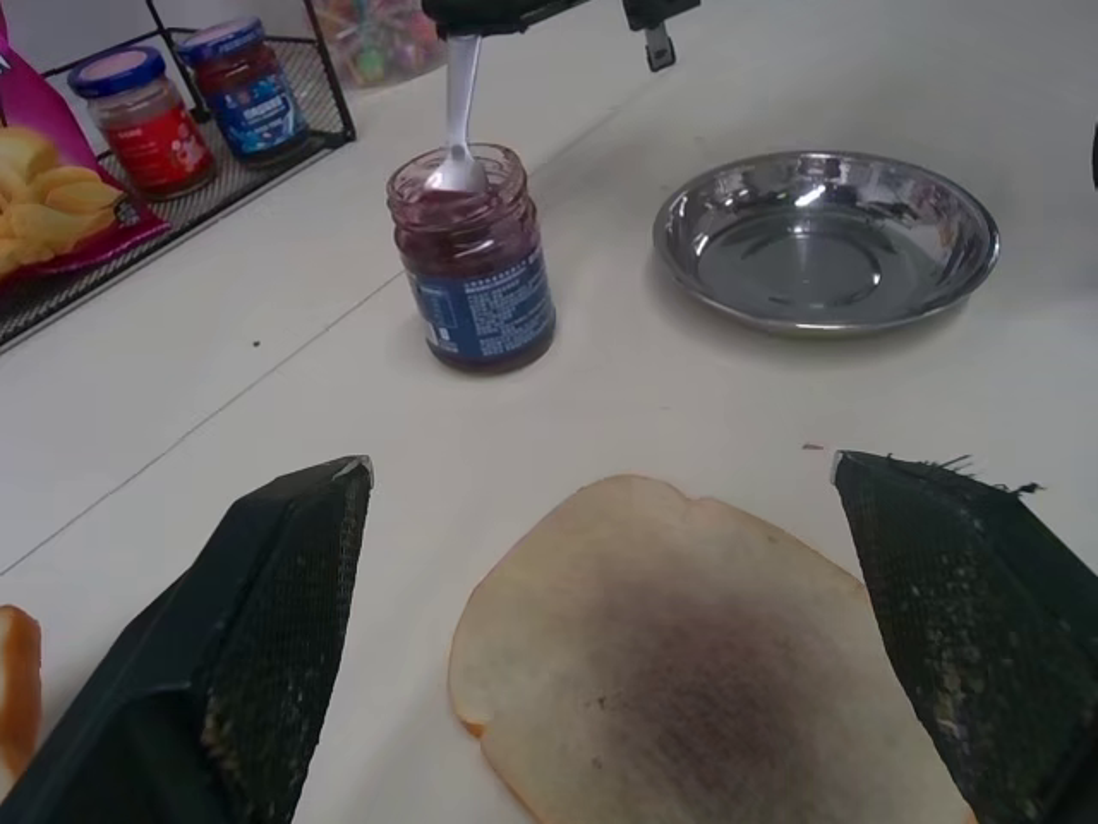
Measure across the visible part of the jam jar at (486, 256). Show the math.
Actual size ≈ 5.3 cm
Opposite edges: (406, 272), (539, 247)
Size in the image = √((539 - 406)² + (272 - 247)²) = 135 px
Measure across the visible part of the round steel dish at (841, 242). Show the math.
Actual size ≈ 13.8 cm
Opposite edges: (656, 242), (999, 242)
Size in the image = 999 - 656 = 343 px
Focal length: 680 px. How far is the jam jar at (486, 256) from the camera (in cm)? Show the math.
Depth = focal length · actual size / size in the image = 680 · 5.3 / 135 = 26.7 cm
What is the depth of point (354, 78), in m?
0.567
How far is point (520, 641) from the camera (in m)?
0.193
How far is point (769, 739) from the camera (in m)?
0.163
